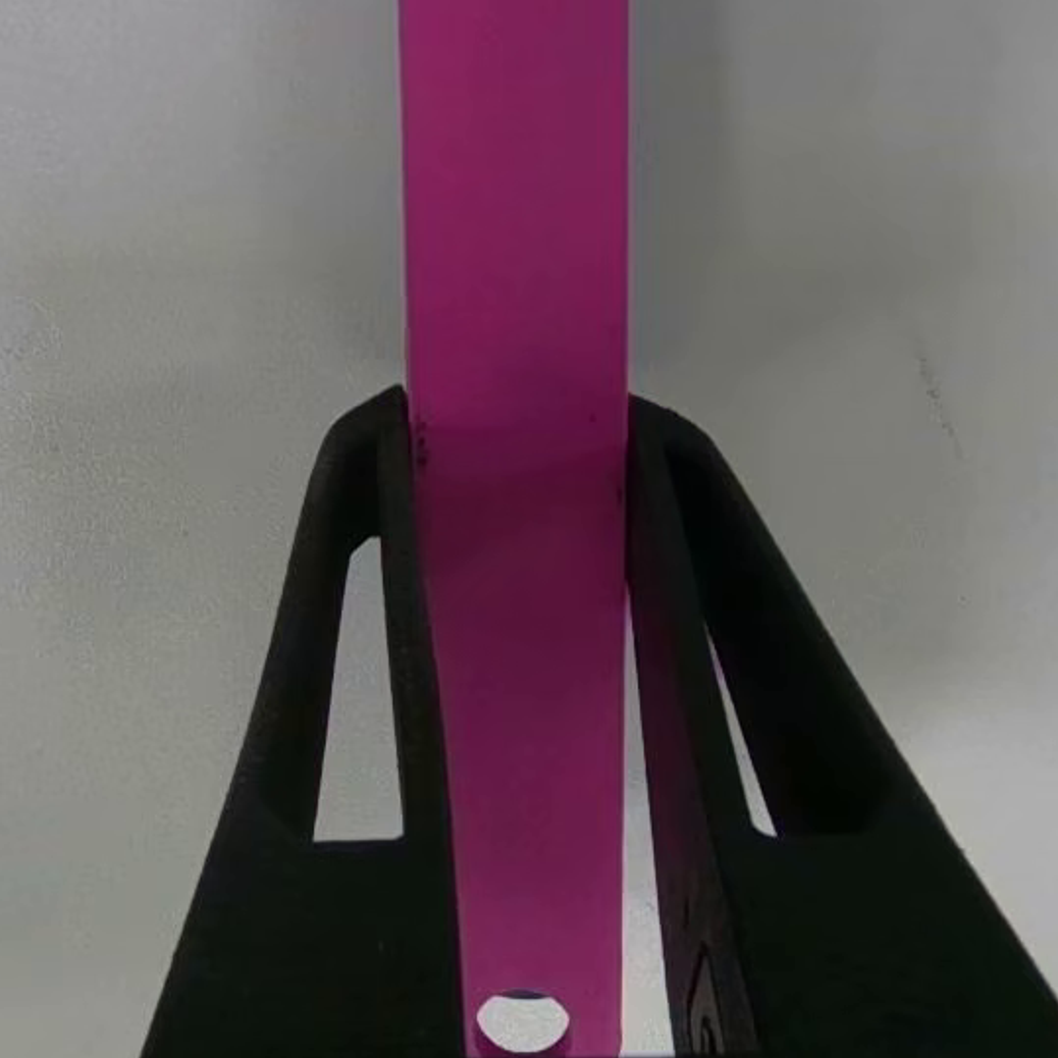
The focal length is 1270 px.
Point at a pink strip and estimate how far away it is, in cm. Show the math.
Location: (517, 185)
Opposite edges: (411, 426), (629, 426)
Apparent size = 629 - 411 = 218 px
Real size ~ 1.9 cm
Distance from the camera = focal length * real size / apparent size = 1270 * 1.9 / 218 = 11.1 cm
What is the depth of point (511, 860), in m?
0.125
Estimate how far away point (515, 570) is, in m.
0.116
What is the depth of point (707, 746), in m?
0.086
